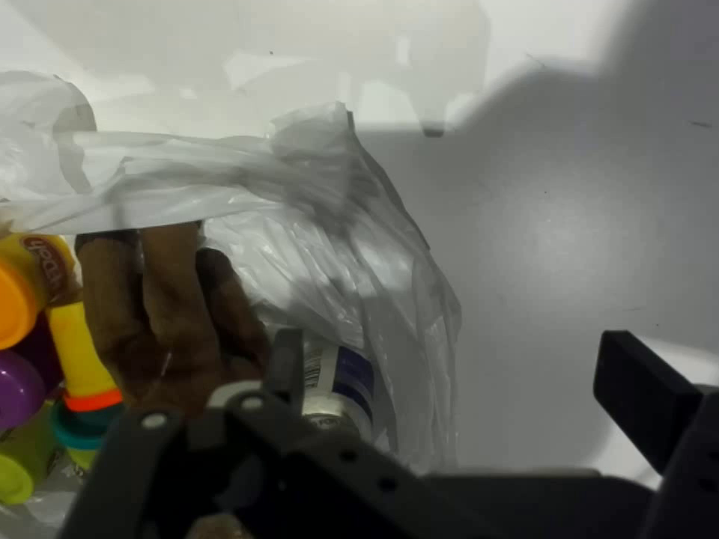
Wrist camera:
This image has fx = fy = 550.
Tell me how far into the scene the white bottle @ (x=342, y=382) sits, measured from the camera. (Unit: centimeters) The depth is 27.2 cm.
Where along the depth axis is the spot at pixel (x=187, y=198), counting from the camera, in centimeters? Maybe 24.7 cm.
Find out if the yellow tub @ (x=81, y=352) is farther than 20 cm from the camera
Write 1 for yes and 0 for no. 1
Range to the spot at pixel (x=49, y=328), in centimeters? Maybe 29.1 cm.
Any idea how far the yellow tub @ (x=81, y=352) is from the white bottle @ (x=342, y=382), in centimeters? I get 13.6 cm.
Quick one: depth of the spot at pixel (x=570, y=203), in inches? It's 10.8 in away.
